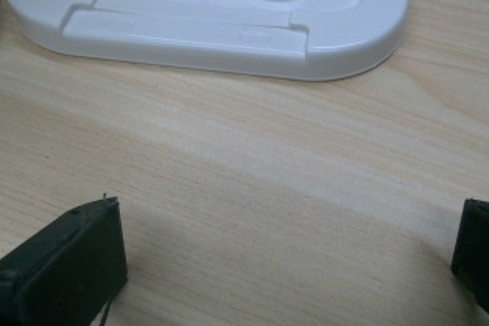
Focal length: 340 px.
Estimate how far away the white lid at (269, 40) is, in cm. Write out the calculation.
Actual span ≈ 14.5 cm
Opposite edges: (35, 40), (399, 40)
Span in the image = 399 - 35 = 364 px
Distance = focal length × actual span / span in the image = 340 × 14.5 / 364 = 13.5 cm
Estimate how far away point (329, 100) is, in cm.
12.6
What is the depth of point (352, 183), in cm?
11.0
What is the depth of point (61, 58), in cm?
13.7
